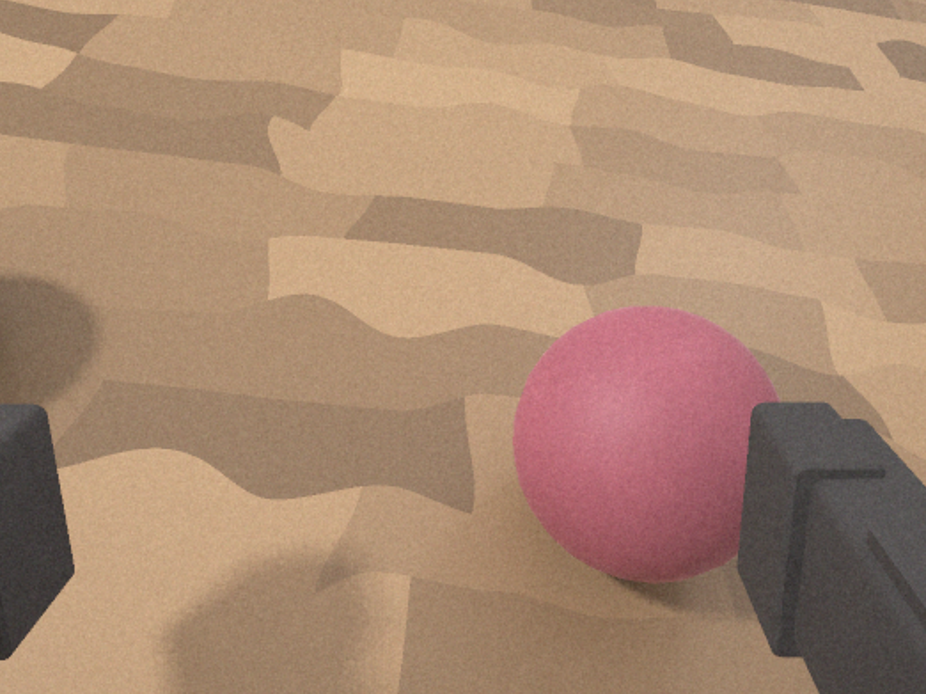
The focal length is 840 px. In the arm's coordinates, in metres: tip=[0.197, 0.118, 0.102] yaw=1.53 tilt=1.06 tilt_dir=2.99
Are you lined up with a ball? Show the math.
Ball: pixel (641, 442)
Where the gripper would land if lowered vertically: (377, 623)
Offset right in the image ≈ 0.032 m
Offset up in the image ≈ 0.011 m
Image right, in the arm's axes = (cos(yaw), sin(yaw)) = (cos(1.53), sin(1.53)) = (0.041, 0.999)
Image up, in the arm's axes = (-sin(yaw), cos(yaw)) = (-0.999, 0.041)
Move = offset right × image right + offset up × image up = 0.032 × (0.041, 0.999) + 0.011 × (-0.999, 0.041) = (-0.010, 0.032) m
Goal = tip + move = (0.197, 0.118) + (-0.010, 0.032) = (0.187, 0.150) m
Length of the move = √((-0.010)² + 0.032²) = 0.034 m
Lined up (within 0.02 m)? 0.034 ≥ 0.02, so no
